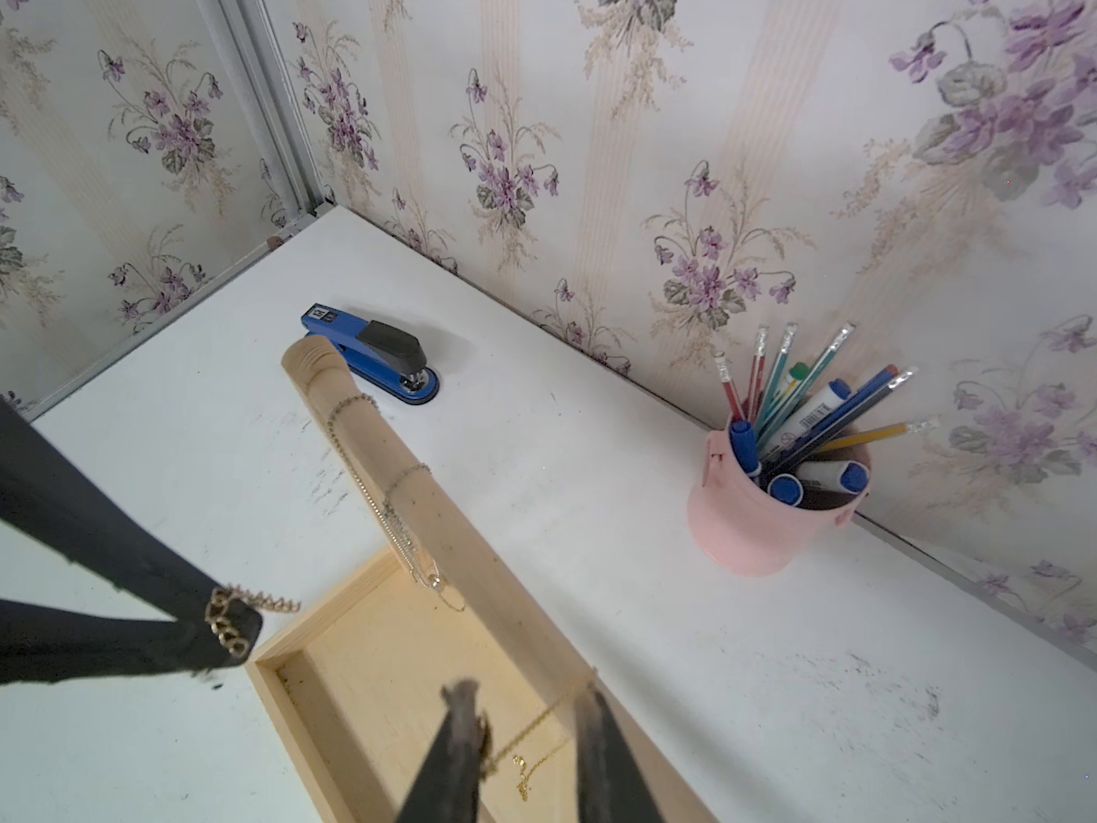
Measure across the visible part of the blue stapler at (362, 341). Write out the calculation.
True span ≈ 15.0 cm
Opposite edges: (309, 309), (439, 387)
Span in the image = √((439 − 309)² + (387 − 309)²) = 152 px
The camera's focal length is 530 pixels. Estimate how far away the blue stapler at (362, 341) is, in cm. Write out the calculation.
Distance = focal length × true span / span in the image = 530 × 15.0 / 152 = 52.3 cm
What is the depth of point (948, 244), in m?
0.315
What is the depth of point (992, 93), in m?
0.264
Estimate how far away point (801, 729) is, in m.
0.370
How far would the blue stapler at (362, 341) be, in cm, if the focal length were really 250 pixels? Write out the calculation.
Distance = focal length × true span / span in the image = 250 × 15.0 / 152 = 24.7 cm
